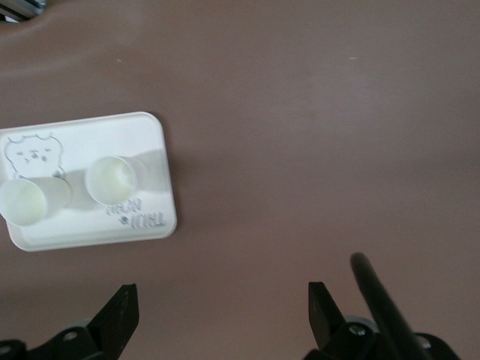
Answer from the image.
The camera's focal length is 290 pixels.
The white cup near (28, 200) lies roughly eighteen inches from the fingertips.
